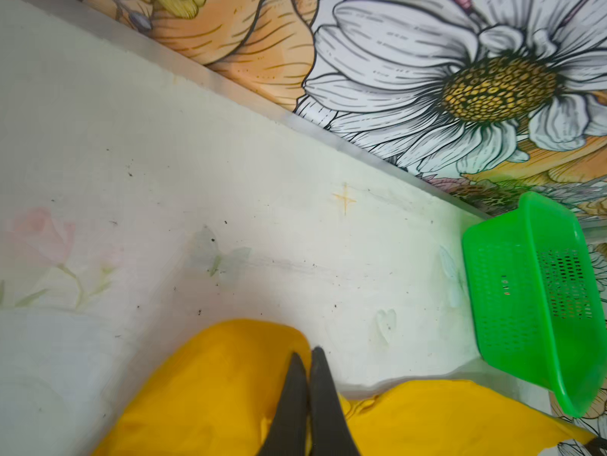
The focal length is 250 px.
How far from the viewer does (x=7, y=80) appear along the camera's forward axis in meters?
0.142

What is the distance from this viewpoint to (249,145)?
0.220m

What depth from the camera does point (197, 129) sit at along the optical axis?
19.7 centimetres

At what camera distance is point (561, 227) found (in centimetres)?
50.6

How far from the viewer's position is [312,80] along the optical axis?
0.238 m

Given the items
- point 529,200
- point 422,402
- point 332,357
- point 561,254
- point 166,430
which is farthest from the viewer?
point 561,254

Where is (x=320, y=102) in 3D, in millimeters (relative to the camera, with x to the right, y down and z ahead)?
(17, -123, 262)

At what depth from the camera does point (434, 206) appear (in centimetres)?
38.3

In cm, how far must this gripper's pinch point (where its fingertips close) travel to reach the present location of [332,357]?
15.4

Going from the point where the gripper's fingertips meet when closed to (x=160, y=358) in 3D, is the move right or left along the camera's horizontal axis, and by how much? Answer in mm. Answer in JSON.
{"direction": "left", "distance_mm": 90}

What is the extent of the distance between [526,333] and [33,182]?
1.610 ft

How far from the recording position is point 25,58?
14.7 cm

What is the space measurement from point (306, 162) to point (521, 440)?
0.435 m

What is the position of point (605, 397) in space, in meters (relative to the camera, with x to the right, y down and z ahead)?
(0.618, 0.323, 0.522)

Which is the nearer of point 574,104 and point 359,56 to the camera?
point 359,56

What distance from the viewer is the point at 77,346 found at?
14.3 cm

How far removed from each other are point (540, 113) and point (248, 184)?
0.996ft

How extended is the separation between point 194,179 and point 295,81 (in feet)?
0.430

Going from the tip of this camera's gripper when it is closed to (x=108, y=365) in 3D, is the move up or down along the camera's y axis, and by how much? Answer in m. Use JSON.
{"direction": "down", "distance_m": 0.024}

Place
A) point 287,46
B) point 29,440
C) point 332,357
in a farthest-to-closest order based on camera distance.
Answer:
1. point 332,357
2. point 287,46
3. point 29,440

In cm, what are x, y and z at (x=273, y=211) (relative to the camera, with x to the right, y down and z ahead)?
(-2.6, -1.4, 22.4)

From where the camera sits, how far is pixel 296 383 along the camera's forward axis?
77 millimetres

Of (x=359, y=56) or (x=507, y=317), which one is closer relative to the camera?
(x=359, y=56)

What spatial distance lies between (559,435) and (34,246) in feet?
1.918

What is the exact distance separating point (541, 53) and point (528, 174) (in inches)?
9.31

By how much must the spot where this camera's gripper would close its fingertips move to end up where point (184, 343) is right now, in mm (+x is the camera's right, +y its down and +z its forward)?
(-79, 22, 75)

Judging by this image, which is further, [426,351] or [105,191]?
[426,351]
